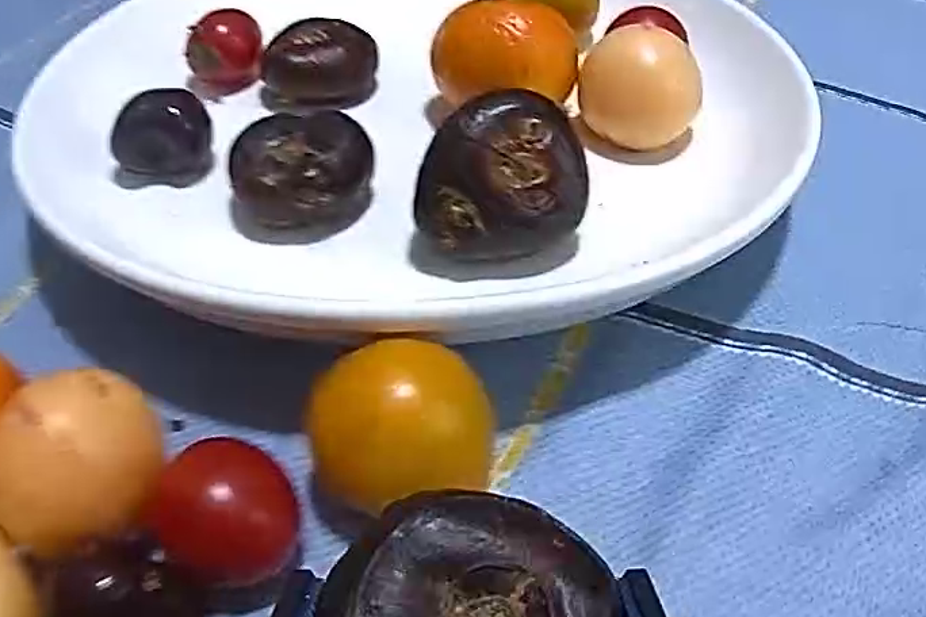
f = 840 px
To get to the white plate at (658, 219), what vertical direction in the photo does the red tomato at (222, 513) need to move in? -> up
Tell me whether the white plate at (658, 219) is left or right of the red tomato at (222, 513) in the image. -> right
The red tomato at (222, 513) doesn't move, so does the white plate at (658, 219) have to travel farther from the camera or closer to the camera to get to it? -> closer
